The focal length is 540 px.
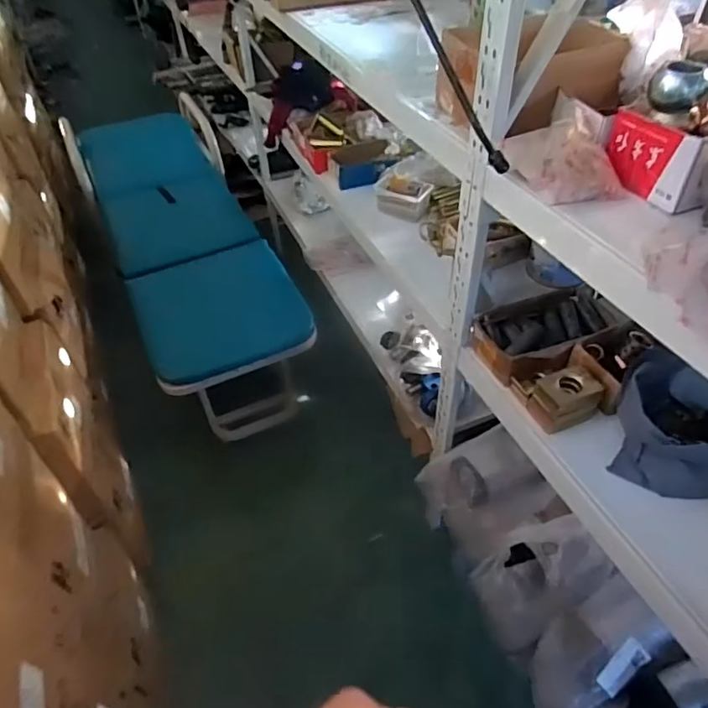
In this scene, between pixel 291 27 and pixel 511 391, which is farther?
pixel 291 27

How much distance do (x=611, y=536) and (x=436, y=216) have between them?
2.551 feet

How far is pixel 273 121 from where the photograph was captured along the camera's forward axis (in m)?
1.60

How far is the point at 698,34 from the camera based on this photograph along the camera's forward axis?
70.1 cm

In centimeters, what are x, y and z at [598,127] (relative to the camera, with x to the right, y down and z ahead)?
(31.0, -28.7, 68.0)

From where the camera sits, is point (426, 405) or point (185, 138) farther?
point (185, 138)

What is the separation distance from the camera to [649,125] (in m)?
0.62

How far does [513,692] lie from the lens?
1165 mm

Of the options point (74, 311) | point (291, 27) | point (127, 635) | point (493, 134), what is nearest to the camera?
point (493, 134)

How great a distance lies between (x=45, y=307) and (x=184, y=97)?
1.34 meters

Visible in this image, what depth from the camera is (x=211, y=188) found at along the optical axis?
197.4 cm

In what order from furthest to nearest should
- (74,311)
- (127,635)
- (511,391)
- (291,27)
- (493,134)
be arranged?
(74,311), (291,27), (127,635), (511,391), (493,134)

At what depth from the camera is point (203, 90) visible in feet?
8.12

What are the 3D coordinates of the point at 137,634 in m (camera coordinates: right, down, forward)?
(-0.447, 0.580, 1.111)

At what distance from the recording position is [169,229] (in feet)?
5.94

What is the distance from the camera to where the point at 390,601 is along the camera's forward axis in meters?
1.76

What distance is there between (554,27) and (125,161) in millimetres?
1852

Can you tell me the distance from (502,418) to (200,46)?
1.98 m

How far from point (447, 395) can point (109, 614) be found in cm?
76.8

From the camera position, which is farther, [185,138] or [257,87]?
[185,138]

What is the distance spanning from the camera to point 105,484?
4.148 feet

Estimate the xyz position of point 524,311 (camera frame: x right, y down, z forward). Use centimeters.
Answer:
(30.6, -7.6, 96.4)

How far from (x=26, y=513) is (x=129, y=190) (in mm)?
1465
